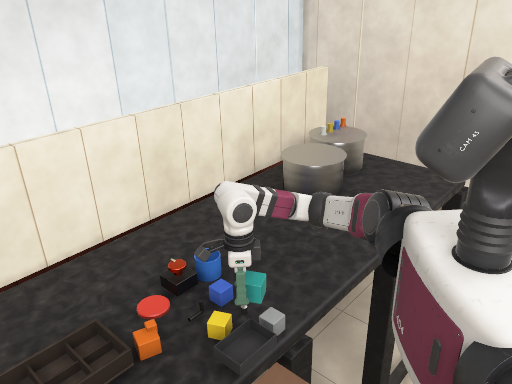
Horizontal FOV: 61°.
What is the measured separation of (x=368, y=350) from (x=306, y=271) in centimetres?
62.3

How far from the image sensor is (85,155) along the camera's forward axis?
138.9cm

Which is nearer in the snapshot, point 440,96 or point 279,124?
point 279,124

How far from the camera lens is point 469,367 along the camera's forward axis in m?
0.433

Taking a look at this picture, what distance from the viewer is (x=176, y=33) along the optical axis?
202.7cm

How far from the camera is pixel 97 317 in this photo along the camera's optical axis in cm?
118.6

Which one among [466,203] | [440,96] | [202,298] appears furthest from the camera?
[440,96]

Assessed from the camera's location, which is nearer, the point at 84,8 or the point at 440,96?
the point at 84,8

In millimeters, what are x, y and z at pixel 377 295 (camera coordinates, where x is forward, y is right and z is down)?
(1612, 454, 387)

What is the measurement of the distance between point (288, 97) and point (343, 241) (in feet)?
2.881

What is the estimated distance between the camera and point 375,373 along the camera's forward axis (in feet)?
5.762

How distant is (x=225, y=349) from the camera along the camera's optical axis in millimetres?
1059

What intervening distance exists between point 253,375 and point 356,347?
136.6cm

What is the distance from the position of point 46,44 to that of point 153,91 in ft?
1.684

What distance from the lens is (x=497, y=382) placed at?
401mm

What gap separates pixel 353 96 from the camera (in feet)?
8.652

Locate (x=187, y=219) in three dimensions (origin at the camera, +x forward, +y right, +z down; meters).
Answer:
(1.679, -0.267, 0.107)

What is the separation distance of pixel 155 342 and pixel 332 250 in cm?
67.2

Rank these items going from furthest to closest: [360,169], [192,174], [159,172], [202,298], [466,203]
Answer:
[360,169], [192,174], [159,172], [202,298], [466,203]

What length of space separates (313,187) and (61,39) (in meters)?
1.138

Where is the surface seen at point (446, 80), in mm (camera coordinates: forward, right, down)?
(2243, 991, -580)

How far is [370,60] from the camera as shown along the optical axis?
248.6cm

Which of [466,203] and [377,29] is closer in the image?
[466,203]
